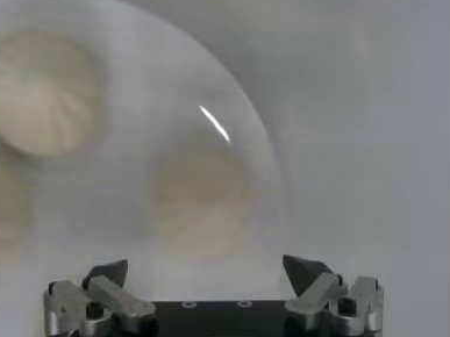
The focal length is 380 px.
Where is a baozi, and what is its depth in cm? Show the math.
Position in the image: (199, 201)
Edge pixels: (200, 150), (200, 258)
Span in the image = 258 - 150 = 108 px
Physical span: about 8.6 cm
Distance = focal length * physical span / span in the image = 380 * 8.6 / 108 = 30.3 cm
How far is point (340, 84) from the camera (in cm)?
36.4
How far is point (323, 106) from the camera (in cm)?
35.7
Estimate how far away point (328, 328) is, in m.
0.149
